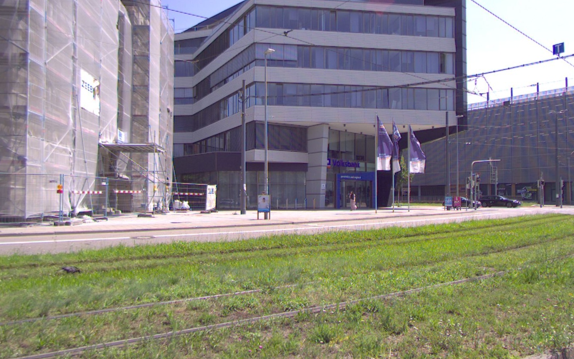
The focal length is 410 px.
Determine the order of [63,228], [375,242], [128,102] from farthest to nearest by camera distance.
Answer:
[128,102]
[63,228]
[375,242]

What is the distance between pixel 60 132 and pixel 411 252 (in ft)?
66.6

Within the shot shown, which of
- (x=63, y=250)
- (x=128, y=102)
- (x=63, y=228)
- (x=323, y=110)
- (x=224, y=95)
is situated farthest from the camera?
(x=224, y=95)

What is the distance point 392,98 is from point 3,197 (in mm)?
35380

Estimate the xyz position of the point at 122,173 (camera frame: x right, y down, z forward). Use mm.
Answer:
(-10839, -405, 27347)

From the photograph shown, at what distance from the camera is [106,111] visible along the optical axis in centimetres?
2459

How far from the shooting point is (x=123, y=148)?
2637 centimetres

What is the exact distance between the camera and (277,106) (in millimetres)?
40308

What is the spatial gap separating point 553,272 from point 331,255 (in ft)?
13.5

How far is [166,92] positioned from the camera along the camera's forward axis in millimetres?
34619

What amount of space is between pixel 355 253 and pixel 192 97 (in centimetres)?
5128

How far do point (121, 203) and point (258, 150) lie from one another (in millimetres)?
14462

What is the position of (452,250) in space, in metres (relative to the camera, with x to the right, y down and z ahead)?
(4.01, 1.66, 9.95)

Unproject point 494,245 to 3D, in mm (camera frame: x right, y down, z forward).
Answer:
(5571, 1709, 11079)

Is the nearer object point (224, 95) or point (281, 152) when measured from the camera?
point (281, 152)

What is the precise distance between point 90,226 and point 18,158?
13.2 feet

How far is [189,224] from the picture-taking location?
17233 millimetres

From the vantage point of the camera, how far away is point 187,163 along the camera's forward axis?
149ft

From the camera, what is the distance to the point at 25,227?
14.6 metres

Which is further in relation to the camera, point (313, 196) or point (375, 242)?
point (313, 196)

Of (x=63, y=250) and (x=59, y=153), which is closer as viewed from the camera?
(x=63, y=250)

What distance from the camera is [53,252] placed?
9277mm

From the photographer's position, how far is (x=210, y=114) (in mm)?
50205
